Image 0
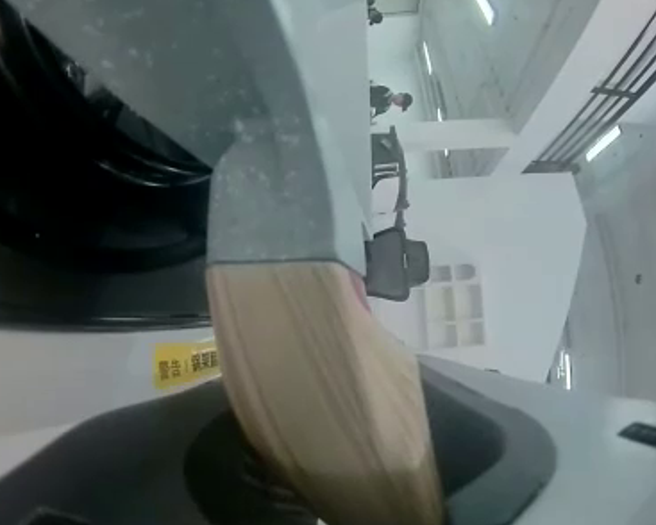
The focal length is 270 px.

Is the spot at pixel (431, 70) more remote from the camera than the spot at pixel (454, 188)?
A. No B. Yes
B.
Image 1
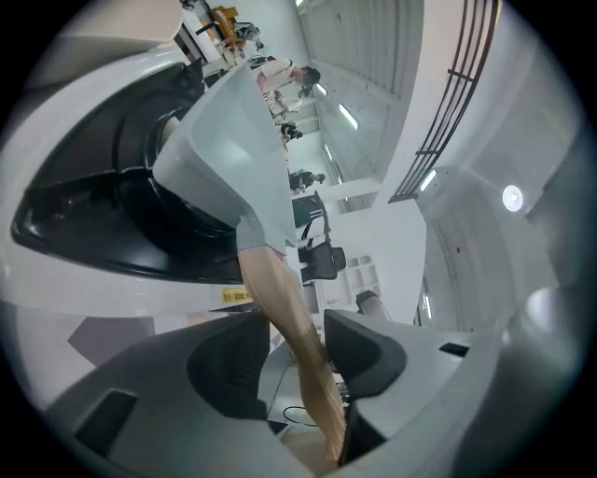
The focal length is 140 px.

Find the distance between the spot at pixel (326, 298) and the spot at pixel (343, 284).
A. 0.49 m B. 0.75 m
A.
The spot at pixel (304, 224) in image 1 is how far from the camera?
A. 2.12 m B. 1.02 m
A.
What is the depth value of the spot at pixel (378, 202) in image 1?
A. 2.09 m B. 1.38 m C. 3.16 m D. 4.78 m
C.
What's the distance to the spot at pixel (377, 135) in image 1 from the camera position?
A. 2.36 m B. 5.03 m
A.
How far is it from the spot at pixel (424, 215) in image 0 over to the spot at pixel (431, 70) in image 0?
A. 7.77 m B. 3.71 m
B.
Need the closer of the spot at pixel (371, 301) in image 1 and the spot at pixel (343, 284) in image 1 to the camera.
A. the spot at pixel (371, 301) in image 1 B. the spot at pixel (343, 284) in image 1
A.
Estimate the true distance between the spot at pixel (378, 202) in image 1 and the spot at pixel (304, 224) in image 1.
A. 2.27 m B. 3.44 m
A.
